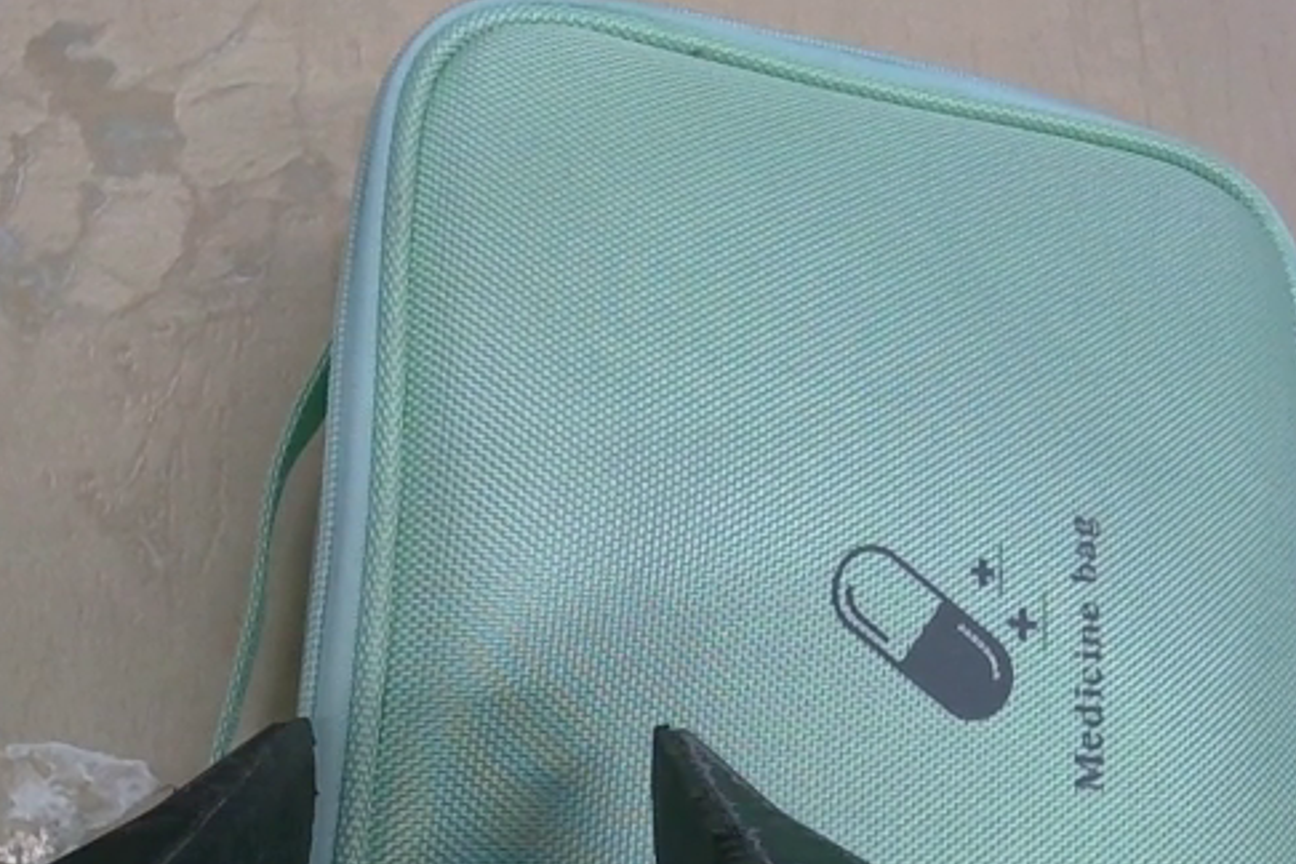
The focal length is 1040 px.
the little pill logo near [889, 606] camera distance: 18 cm.
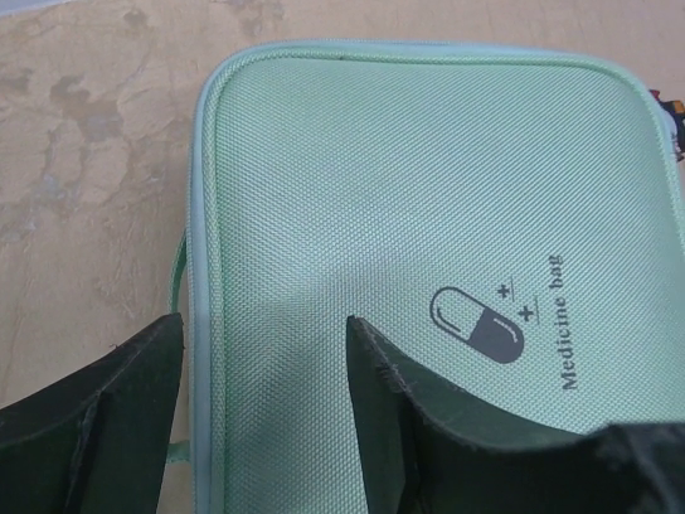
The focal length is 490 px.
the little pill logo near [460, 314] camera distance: 18 cm.
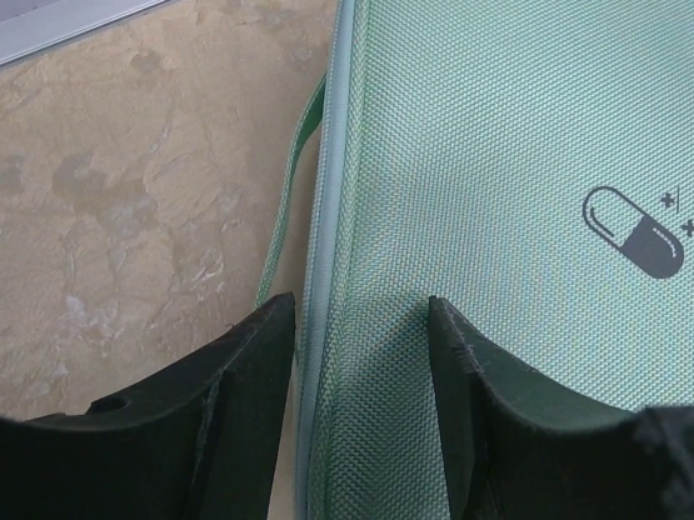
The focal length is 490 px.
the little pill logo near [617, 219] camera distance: 17 cm.
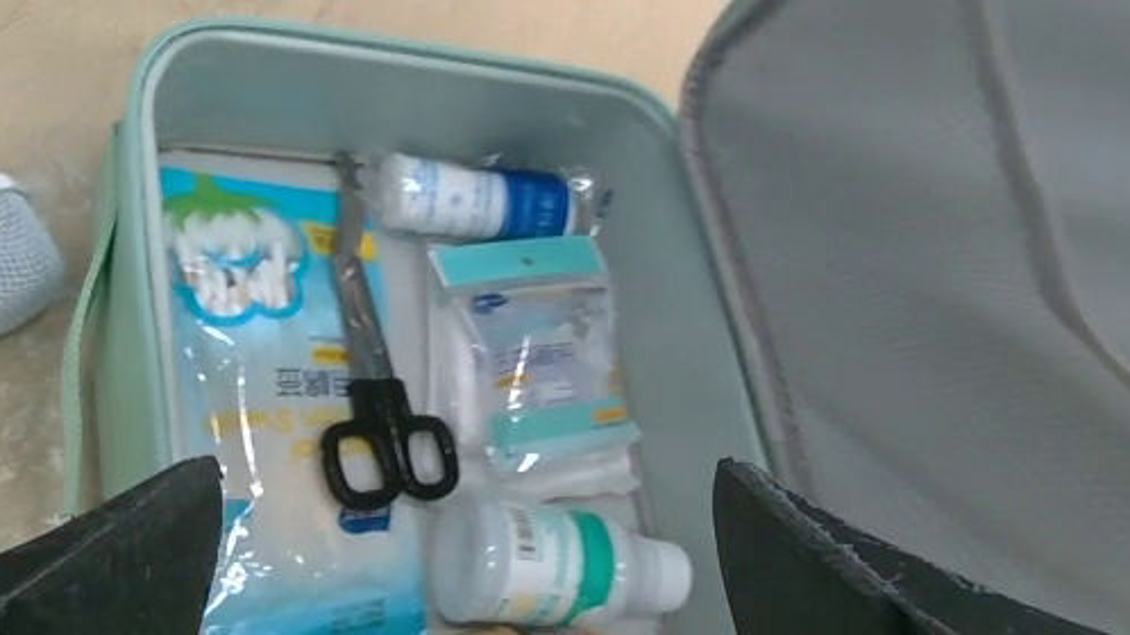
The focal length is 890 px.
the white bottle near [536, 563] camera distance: 31 cm.
